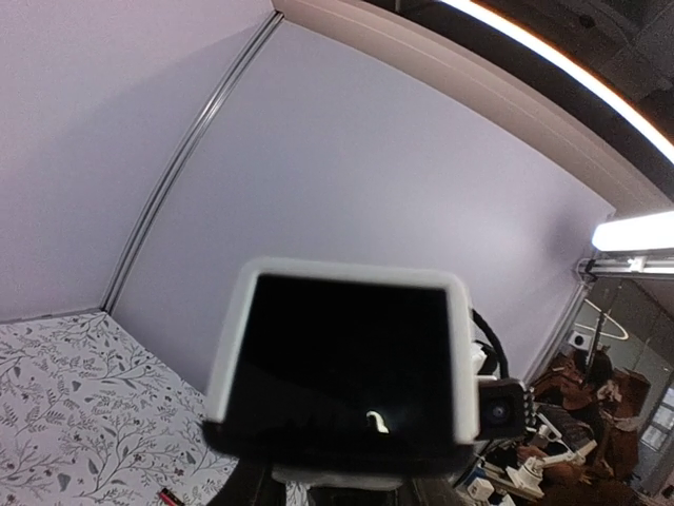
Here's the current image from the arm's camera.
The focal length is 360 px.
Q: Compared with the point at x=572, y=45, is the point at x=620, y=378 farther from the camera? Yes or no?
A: yes
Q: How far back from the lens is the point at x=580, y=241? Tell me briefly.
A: Depth: 75.5 centimeters.
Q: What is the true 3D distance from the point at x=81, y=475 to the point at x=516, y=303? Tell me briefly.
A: About 91.4 centimeters apart.
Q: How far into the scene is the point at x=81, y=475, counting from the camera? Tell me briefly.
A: Estimated at 35.4 centimeters.
